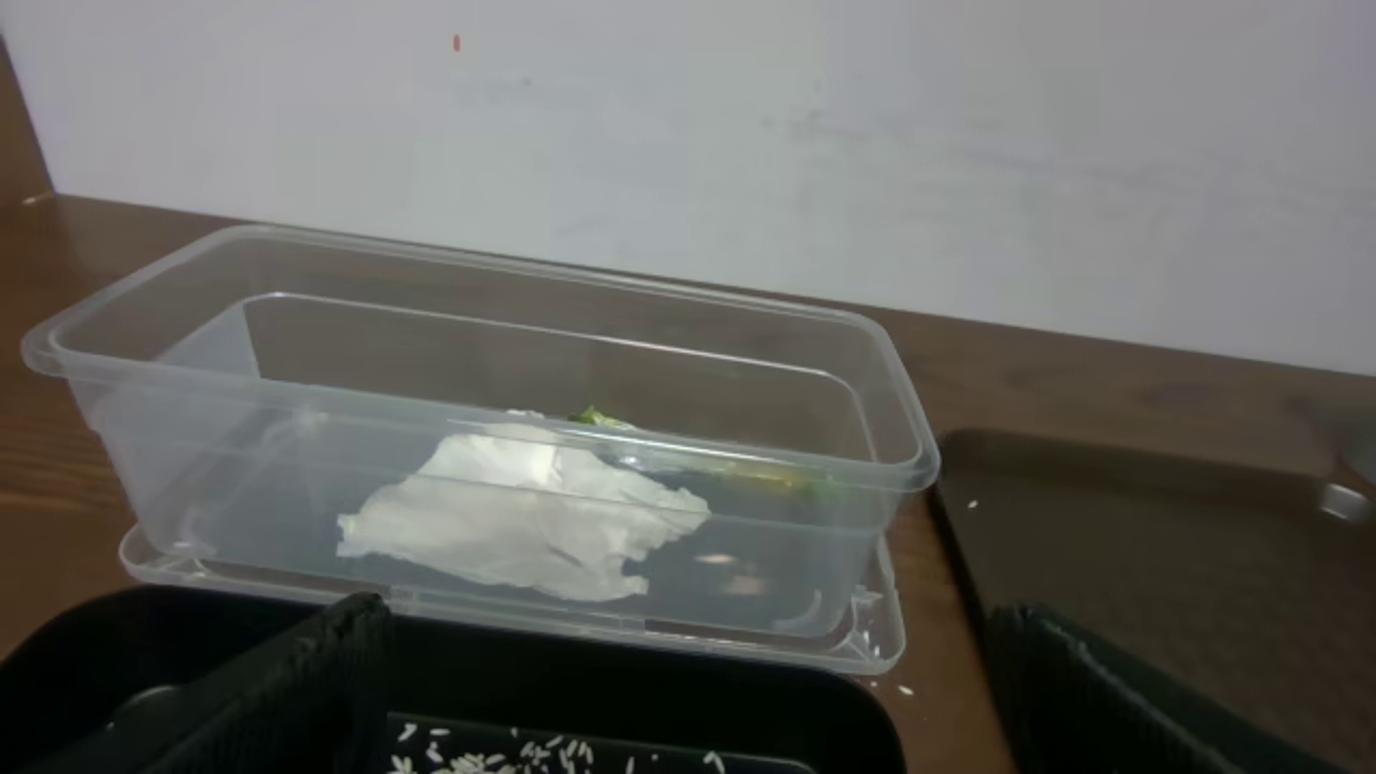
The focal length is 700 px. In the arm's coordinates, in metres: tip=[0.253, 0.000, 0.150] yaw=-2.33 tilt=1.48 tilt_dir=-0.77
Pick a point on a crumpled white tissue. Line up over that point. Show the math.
Crumpled white tissue: pixel (527, 517)
Where the gripper would land: below the picture
Offset right in the picture ≈ -0.047 m
Offset up in the picture ≈ 0.138 m
Picture right, in the arm's axes = (cos(yaw), sin(yaw)) = (cos(-2.33), sin(-2.33)) = (-0.688, -0.725)
Picture up, in the arm's axes = (-sin(yaw), cos(yaw)) = (0.725, -0.688)
Move = offset right * picture right + offset up * picture up = -0.047 * (-0.688, -0.725) + 0.138 * (0.725, -0.688) = (0.132, -0.061) m
New position = tip + move = (0.253, 0.000) + (0.132, -0.061) = (0.385, -0.061) m
Length of the move = sqrt(0.132^2 + (-0.061)^2) = 0.145 m
Lined up to begin with (within 0.02 m)? 0.145 >= 0.02, so no
